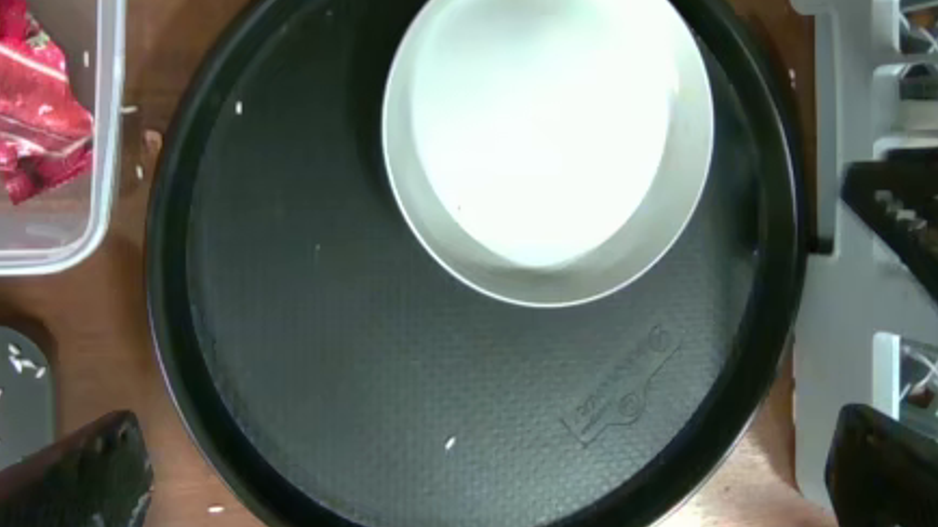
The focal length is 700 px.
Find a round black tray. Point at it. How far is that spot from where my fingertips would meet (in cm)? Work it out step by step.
Where the fingertips would meet: pixel (487, 445), depth ≈ 9.5 cm
Round black tray: pixel (452, 433), depth ≈ 37.8 cm
Ahead = object depth − fingertip depth = 37.8 − 9.5 = 28.3 cm
Right of the fingertips ≈ -2.1 cm
Down from the fingertips ≈ 9.3 cm
Straight-line distance = √(ahead² + right² + down²) = √(28.3² + (-2.1)² + 9.3²) = 29.9 cm
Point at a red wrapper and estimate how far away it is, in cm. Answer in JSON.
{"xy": [1, 87], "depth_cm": 29.3}
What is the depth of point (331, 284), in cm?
35.2
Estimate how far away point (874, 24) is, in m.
0.38
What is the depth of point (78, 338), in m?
0.32
